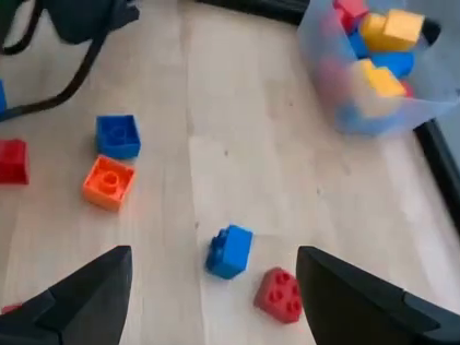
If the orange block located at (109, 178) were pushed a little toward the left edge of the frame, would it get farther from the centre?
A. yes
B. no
A.
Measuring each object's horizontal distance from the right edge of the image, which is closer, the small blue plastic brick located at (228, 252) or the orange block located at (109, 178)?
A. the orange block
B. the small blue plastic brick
B.
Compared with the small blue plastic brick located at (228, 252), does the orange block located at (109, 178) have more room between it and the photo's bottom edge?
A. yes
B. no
A.
